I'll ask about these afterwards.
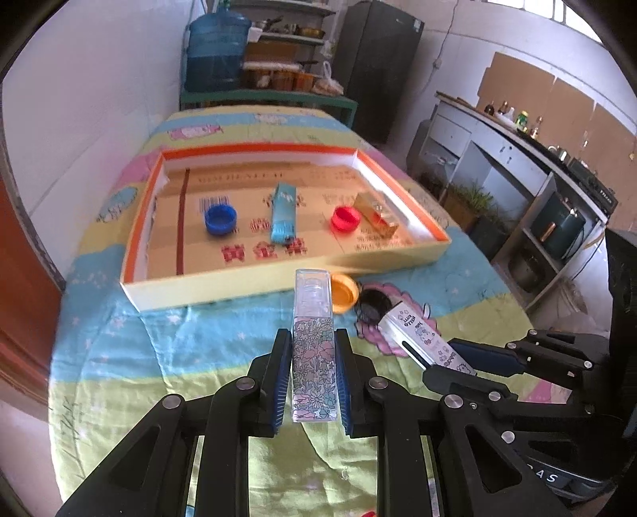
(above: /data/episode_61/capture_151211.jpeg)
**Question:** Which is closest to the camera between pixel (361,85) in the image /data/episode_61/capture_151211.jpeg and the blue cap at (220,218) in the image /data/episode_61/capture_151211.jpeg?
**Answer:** The blue cap at (220,218) in the image /data/episode_61/capture_151211.jpeg.

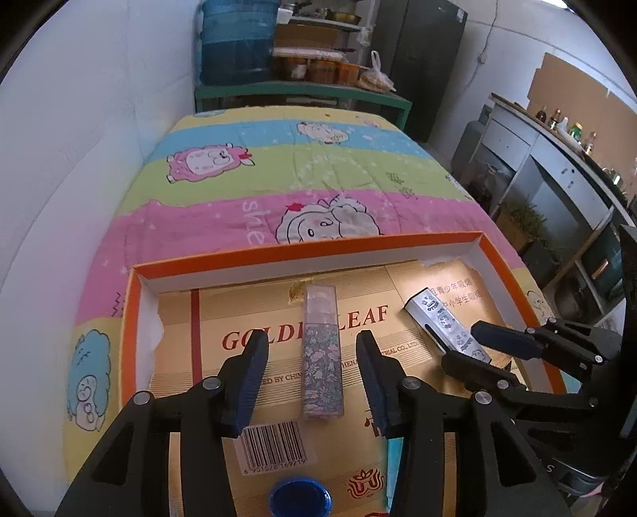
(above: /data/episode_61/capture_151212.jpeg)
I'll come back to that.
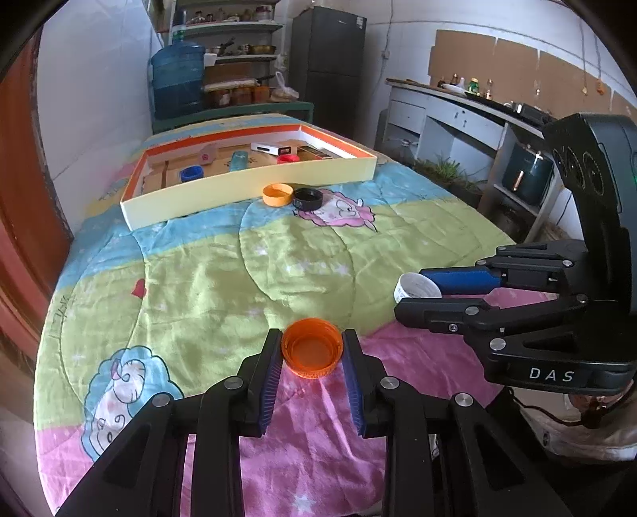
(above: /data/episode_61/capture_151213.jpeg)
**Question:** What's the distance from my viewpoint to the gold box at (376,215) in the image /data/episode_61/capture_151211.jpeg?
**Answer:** Approximately 26.3 centimeters.

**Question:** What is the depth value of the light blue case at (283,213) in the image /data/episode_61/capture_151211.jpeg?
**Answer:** Approximately 23.1 centimeters.

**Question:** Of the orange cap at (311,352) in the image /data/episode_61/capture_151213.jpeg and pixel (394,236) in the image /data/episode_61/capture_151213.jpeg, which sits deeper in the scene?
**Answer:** Pixel (394,236) in the image /data/episode_61/capture_151213.jpeg.

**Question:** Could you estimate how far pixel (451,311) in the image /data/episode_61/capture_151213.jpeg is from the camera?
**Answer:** Approximately 11.0 centimeters.

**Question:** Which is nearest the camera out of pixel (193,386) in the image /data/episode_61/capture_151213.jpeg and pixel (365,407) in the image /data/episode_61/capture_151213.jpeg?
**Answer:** Pixel (365,407) in the image /data/episode_61/capture_151213.jpeg.

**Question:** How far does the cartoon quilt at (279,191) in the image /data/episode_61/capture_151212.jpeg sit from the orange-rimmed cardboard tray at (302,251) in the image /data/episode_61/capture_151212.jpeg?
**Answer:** Approximately 11.3 centimeters.

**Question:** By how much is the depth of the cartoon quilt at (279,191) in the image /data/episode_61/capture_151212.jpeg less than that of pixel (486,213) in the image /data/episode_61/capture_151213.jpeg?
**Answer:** 84.0 centimeters.

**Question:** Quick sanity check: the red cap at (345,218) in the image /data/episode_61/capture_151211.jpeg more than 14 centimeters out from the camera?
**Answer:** Yes.

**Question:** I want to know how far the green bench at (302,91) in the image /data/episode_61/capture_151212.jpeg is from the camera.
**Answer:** Approximately 67.6 centimeters.

